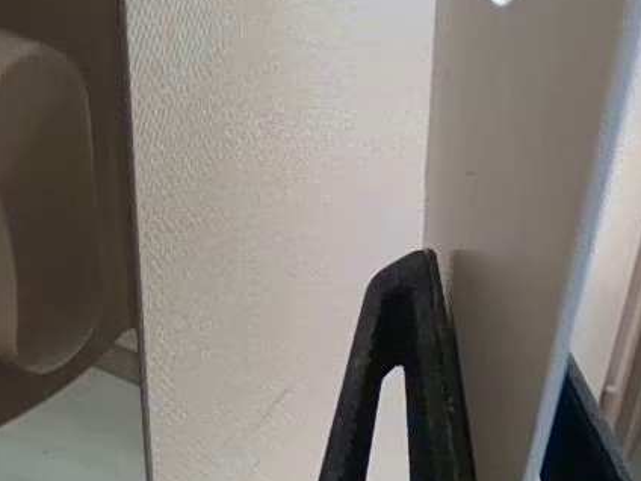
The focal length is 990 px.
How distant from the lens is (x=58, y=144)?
0.103 meters

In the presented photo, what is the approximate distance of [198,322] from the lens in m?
0.227

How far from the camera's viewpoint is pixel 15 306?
0.102 m

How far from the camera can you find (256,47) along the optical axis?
22.1 cm

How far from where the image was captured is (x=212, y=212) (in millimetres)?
221

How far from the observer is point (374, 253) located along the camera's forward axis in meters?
0.318

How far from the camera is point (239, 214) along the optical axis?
233 millimetres

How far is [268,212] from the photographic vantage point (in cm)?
24.5

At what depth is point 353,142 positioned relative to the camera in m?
0.280

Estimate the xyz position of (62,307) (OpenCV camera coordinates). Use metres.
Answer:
(-0.029, 0.008, 0.112)
